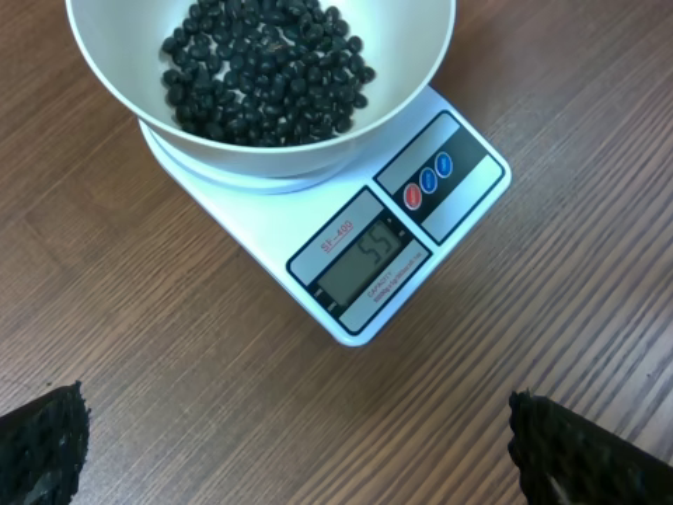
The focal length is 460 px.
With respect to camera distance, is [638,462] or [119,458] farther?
[119,458]

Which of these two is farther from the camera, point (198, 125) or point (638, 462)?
point (198, 125)

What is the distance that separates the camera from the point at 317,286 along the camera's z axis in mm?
248

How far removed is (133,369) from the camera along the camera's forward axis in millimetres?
245

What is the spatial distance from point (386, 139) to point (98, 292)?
189mm

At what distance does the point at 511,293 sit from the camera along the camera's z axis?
28.5 centimetres

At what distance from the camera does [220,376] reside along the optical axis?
25.0 centimetres

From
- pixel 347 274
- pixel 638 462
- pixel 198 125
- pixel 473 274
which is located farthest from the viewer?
pixel 473 274

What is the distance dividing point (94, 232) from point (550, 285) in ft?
0.92

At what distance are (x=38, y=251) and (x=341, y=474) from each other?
214 millimetres

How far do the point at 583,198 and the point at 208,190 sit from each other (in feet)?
0.79

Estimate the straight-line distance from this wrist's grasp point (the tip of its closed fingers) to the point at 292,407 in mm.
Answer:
166

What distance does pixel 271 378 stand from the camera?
0.25m

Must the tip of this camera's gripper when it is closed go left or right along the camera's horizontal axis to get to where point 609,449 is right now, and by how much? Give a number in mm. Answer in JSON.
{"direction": "right", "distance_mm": 49}

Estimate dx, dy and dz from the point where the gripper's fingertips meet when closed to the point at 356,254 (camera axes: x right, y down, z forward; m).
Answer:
(0.018, -0.033, 0.161)

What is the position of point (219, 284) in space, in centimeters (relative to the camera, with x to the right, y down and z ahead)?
(-6.9, 1.8, 26.2)

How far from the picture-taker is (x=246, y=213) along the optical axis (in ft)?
0.82

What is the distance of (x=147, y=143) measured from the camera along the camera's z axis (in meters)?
0.26

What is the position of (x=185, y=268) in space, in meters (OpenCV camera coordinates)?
(-0.089, 0.009, 0.262)

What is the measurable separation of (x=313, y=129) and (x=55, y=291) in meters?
0.17

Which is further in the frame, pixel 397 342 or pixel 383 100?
pixel 397 342

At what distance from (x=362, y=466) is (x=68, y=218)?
22.2 centimetres

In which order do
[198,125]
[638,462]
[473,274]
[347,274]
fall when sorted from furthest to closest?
[473,274] → [347,274] → [198,125] → [638,462]

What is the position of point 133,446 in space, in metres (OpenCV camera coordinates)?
(-0.108, 0.104, 0.236)

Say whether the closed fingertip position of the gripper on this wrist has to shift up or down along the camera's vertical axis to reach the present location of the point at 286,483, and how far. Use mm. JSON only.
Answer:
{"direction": "down", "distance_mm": 90}

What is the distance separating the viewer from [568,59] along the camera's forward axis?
13.14 inches

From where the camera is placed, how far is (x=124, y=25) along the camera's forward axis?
0.689 feet
